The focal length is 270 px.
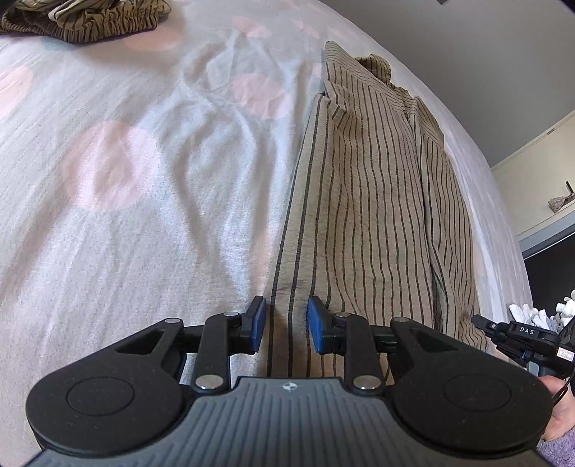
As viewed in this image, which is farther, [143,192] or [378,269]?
[378,269]

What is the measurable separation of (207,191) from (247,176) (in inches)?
1.35

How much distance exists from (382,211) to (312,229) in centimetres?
10.4

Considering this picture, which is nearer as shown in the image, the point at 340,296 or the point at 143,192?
the point at 143,192

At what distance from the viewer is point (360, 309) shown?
191 mm

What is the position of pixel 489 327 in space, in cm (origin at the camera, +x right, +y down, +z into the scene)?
(27.1, 11.7, 27.6)

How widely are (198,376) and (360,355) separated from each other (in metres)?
0.046

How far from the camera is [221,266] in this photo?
0.157m

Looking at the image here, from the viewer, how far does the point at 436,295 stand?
25.0cm

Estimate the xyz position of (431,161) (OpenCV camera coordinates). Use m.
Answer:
(0.222, -0.126, 0.367)

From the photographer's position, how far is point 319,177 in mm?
212

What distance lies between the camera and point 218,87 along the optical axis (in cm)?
20.8

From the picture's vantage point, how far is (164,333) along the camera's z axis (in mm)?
82

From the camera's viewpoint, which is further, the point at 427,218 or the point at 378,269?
the point at 427,218

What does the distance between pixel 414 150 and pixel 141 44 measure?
0.366 metres

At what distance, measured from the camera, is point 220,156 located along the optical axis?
187 millimetres

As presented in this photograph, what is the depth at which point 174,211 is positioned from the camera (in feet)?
0.502
